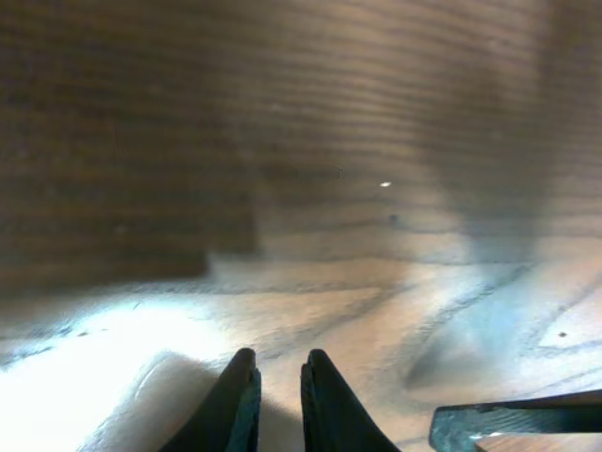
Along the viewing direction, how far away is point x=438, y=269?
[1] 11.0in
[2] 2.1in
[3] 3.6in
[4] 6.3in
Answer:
4
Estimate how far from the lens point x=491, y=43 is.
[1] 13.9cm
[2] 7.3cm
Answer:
1
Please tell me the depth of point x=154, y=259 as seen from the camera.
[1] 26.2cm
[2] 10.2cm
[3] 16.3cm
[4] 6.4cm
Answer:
2
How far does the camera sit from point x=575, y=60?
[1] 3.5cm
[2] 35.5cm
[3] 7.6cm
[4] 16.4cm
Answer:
4
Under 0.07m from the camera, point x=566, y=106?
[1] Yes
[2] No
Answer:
2
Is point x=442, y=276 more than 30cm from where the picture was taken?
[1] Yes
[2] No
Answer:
2
